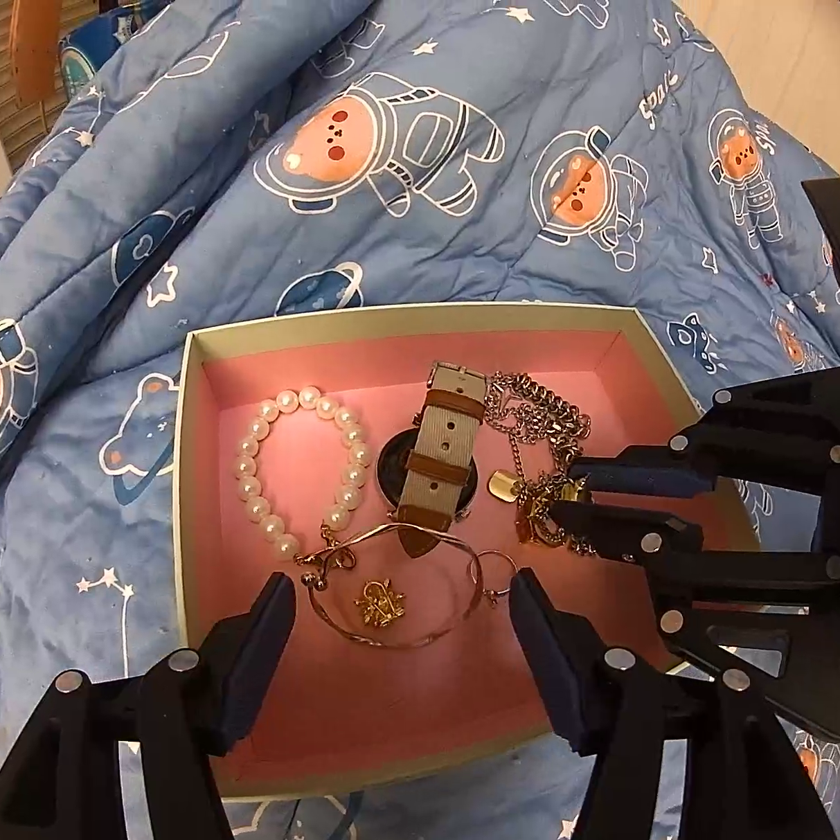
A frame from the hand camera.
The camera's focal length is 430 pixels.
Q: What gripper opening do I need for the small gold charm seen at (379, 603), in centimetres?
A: about 1.7 centimetres
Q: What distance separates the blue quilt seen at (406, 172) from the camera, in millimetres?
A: about 157 millimetres
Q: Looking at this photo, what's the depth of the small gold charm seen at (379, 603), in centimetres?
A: about 14.4 centimetres
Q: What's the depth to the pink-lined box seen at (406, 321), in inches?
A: about 6.1 inches
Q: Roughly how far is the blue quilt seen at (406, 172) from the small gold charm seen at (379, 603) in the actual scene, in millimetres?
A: about 180 millimetres
